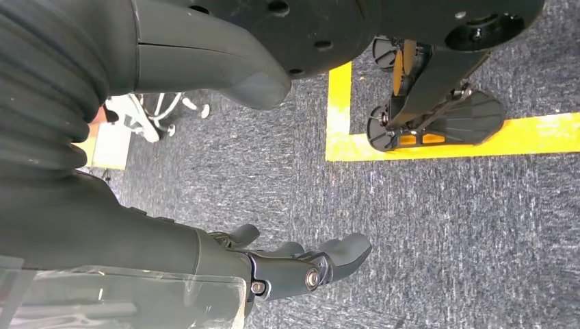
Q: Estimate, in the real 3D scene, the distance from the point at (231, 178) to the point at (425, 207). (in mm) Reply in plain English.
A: Taking depth into account, the point at (231, 178) and the point at (425, 207) are 581 mm apart.
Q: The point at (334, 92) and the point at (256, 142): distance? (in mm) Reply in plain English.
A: The point at (334, 92) and the point at (256, 142) are 287 mm apart.
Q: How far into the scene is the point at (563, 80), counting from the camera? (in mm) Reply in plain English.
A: The point at (563, 80) is at a depth of 519 mm.
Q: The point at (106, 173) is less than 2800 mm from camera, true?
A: yes
